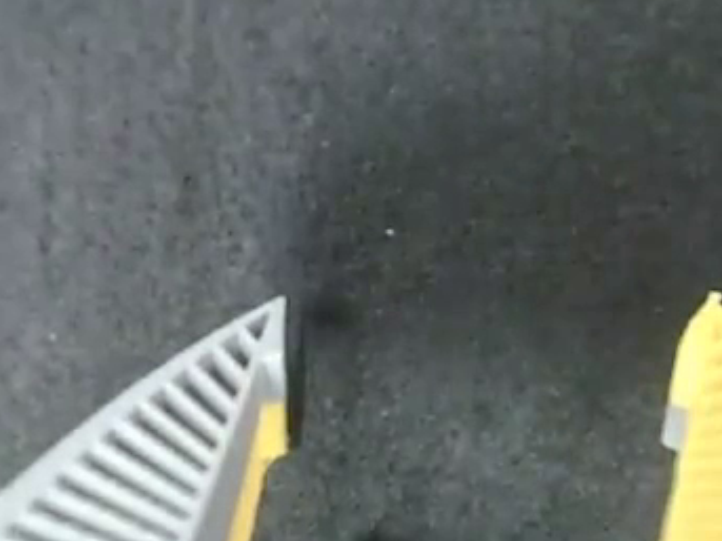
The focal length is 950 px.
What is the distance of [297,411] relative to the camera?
0.127 meters

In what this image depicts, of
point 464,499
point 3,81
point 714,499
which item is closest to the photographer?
point 714,499

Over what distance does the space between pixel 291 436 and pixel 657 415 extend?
0.050m

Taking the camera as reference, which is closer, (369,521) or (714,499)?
(714,499)

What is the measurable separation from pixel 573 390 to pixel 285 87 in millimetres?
56

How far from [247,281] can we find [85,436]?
3.4 cm

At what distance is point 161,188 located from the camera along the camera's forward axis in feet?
0.398

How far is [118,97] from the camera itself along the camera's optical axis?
117mm

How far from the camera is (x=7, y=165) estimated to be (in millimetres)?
120

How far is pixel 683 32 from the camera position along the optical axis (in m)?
0.113

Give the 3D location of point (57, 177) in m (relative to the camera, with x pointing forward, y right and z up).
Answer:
(0.121, -0.039, 0.012)

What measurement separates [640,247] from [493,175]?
0.021 meters

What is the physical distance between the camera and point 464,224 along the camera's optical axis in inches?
4.83

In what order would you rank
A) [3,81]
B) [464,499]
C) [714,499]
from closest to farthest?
[714,499], [3,81], [464,499]

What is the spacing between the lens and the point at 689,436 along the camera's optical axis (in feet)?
0.305

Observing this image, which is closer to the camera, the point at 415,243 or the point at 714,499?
the point at 714,499

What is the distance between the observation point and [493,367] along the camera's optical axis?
13.0 cm

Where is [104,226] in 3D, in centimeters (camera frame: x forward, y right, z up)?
(12.3, -3.3, 0.6)

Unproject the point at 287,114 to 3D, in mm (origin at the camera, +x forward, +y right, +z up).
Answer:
(117, -9, 19)

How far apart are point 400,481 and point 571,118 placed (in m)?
0.056

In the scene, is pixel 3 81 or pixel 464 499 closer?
pixel 3 81

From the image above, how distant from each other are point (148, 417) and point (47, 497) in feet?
0.047

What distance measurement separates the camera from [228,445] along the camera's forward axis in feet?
0.328
